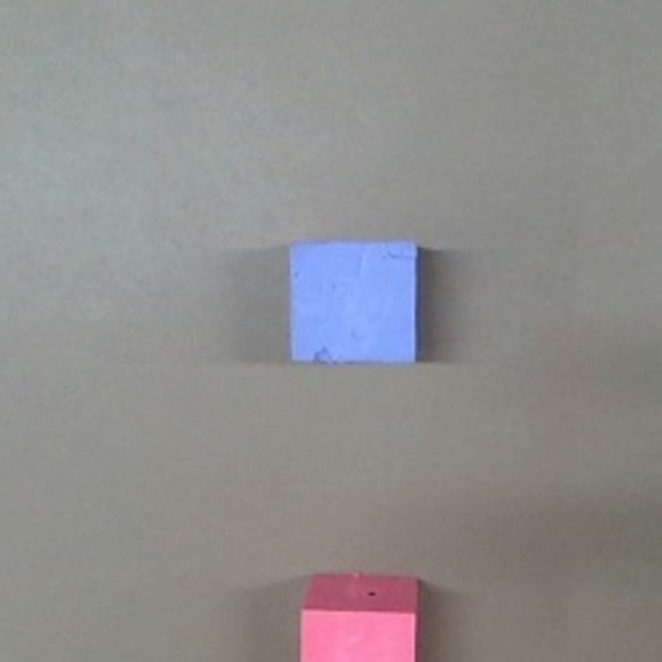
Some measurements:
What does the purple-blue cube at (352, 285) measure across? Looks like 61 millimetres.
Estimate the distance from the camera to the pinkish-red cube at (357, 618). Looks like 536 millimetres.
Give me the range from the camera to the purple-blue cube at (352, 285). Looks like 505 millimetres.
